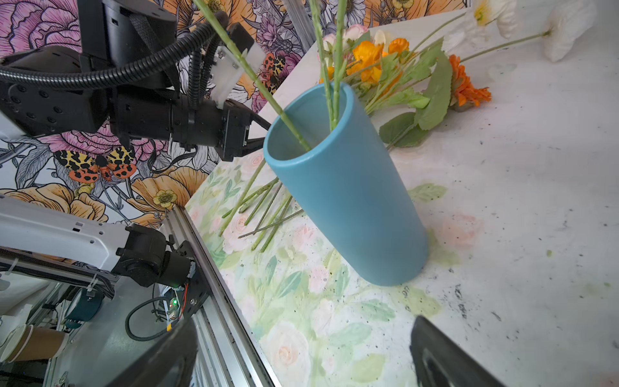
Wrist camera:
Someone behind the camera is looking at the blue vase at column 342, row 180. Which way should they turn their head to see the orange sunflower at column 465, row 93, left or right?
Answer: right
From the camera's view, would pushing the thin green stem at column 280, row 112 on its right side make it slide toward the orange sunflower at column 465, row 93?
Answer: no
Which would a lidar pulse from the camera bounce back from later: the orange sunflower at column 465, row 93 or the blue vase at column 342, row 180?
Answer: the orange sunflower
In a depth map where nearer surfaces are rendered brighter, which of the orange sunflower at column 465, row 93 or the blue vase at column 342, row 180 would appear darker?
Answer: the orange sunflower
Counting pixel rows from the top of the image, which of the orange sunflower at column 465, row 93 or the blue vase at column 342, row 180 has the lower row index?
Answer: the orange sunflower
Scanning the photo from top to bottom, do you reach the orange sunflower at column 465, row 93 after the blue vase at column 342, row 180?
Answer: no
